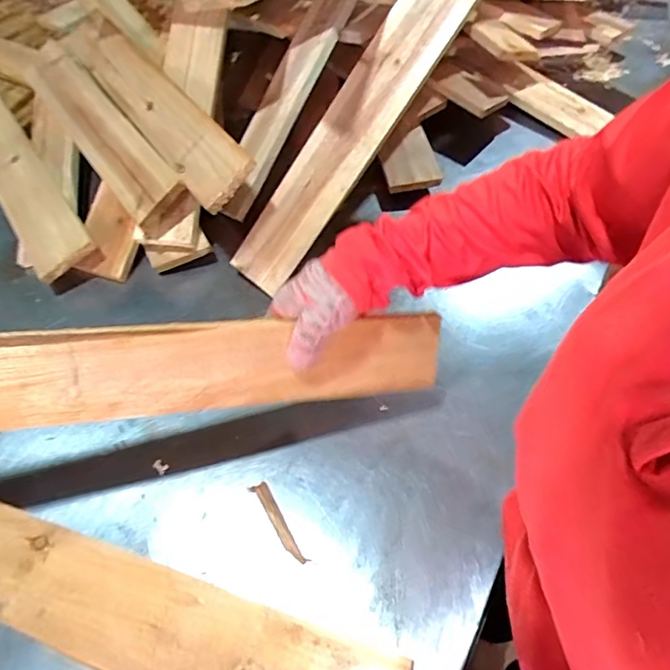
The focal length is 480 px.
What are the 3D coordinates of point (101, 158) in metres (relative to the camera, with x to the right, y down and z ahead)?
(-0.317, -0.240, 0.655)

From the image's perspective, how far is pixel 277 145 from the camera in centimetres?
65.6

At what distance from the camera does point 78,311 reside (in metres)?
0.629

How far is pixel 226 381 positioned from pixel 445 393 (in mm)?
260

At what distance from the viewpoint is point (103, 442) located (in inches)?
20.24

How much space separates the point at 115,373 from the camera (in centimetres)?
39.1

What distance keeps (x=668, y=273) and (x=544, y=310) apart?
42.7 cm

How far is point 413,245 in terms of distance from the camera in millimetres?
397

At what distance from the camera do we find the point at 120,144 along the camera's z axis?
25.54 inches

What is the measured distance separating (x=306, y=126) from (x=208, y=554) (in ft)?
1.785

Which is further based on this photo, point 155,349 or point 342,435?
point 342,435

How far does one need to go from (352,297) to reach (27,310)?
47.1 centimetres

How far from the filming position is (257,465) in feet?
1.650

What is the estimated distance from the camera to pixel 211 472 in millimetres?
503

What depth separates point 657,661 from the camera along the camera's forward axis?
14.6 cm

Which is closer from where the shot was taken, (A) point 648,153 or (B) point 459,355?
(A) point 648,153

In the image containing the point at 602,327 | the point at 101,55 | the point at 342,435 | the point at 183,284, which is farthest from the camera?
the point at 101,55

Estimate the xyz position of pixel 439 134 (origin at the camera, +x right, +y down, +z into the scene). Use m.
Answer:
(0.168, -0.323, 0.776)

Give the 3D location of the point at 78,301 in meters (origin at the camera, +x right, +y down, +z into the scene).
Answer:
(-0.339, -0.045, 0.638)

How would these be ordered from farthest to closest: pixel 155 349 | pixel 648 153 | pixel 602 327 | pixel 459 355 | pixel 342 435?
pixel 459 355
pixel 342 435
pixel 155 349
pixel 648 153
pixel 602 327

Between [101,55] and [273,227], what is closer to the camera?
[273,227]

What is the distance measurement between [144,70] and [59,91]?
18.9 cm

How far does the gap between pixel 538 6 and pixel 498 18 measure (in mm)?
82
